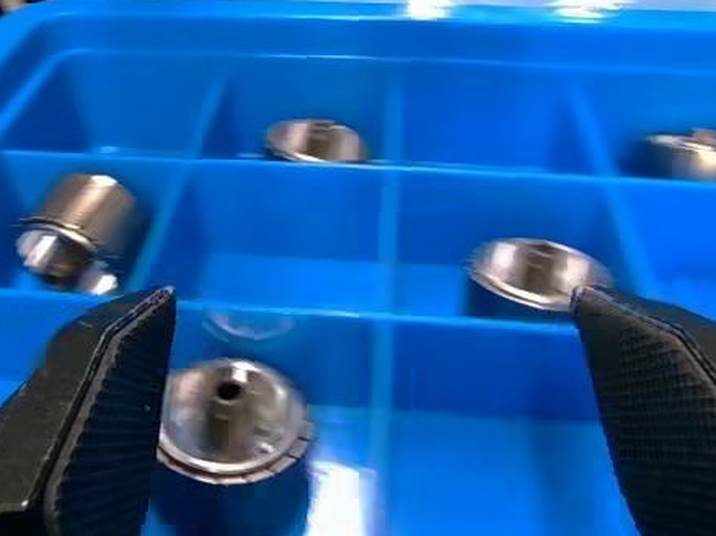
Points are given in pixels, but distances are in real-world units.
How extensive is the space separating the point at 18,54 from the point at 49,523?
161 mm

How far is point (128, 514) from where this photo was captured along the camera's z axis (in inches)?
2.94

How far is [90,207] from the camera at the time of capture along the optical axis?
152 millimetres

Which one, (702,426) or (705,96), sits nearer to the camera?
(702,426)

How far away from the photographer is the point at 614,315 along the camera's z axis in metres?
0.093

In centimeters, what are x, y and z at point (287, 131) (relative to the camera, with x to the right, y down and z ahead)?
(-2.0, -4.0, 18.3)

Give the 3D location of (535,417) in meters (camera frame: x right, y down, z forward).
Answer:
(0.039, 0.033, 0.146)

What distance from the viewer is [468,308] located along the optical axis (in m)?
0.157

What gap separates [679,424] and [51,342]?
75 millimetres

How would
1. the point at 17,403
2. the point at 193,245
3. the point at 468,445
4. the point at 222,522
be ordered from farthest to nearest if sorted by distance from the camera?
the point at 193,245 > the point at 468,445 > the point at 222,522 > the point at 17,403

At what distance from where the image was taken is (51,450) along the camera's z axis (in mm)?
61

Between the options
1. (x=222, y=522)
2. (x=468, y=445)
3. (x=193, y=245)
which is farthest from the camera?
(x=193, y=245)

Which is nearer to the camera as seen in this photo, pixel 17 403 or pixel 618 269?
pixel 17 403

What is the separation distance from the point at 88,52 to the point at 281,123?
2.42 inches

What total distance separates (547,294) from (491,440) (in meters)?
0.034

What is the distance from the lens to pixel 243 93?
19.0 cm

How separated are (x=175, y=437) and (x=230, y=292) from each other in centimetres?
5.7

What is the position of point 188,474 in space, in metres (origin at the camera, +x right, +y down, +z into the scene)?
(-0.030, 0.037, 0.112)

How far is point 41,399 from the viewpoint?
66 mm

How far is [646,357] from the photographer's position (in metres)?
0.085

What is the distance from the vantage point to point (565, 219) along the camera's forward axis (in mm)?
161

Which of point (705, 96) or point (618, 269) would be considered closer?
point (618, 269)

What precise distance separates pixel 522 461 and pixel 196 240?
0.095m
